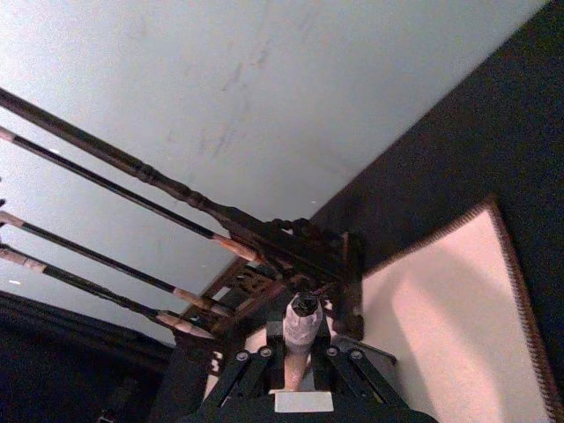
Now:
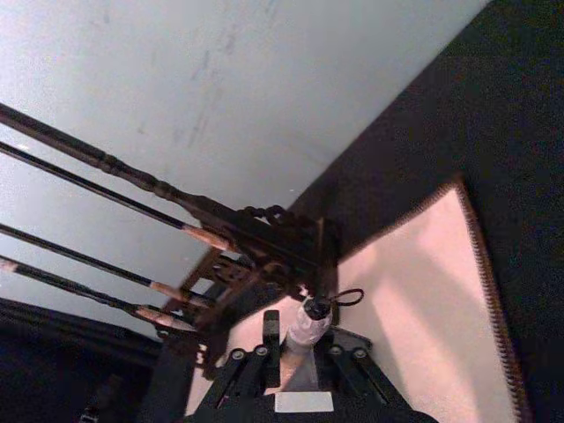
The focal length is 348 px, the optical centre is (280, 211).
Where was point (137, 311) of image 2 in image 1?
[157, 316]
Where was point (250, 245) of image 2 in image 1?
[277, 256]
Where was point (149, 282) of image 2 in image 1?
[172, 288]
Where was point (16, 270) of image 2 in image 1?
[44, 270]
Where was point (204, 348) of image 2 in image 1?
[220, 356]
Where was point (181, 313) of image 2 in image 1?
[198, 320]
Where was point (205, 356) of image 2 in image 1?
[220, 364]
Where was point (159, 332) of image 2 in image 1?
[176, 338]
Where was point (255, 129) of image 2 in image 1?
[281, 141]
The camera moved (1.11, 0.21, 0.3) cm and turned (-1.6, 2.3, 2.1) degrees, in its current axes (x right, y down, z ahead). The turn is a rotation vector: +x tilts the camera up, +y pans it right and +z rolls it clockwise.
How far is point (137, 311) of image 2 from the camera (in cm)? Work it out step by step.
In image 1: (157, 316)
Lens distortion: small
With the camera's turn undone = (157, 316) rotated by (1.6, -2.3, -2.1) degrees = (146, 312)
Disparity in x = 146 − 137 = 9 px, too small to triangulate
Estimated depth ≈ 41.3 cm
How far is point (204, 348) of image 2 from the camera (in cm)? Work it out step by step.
In image 1: (220, 356)
Lens distortion: small
With the camera's turn undone = (220, 356) rotated by (1.6, -2.3, -2.1) degrees = (211, 348)
Disparity in x = 211 − 204 = 7 px, too small to triangulate
Estimated depth ≈ 46.8 cm
